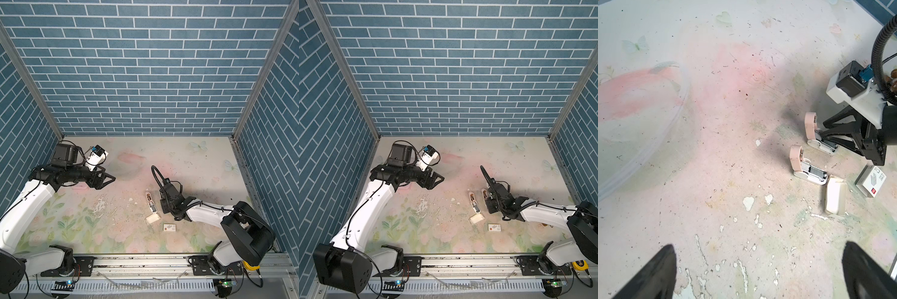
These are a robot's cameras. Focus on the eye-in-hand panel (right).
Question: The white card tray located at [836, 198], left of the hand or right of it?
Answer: right

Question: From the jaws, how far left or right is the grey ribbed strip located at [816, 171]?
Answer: 4.3 in to the right

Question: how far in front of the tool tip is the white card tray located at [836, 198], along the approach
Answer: 8.6 in

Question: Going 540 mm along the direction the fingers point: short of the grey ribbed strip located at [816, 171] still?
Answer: no

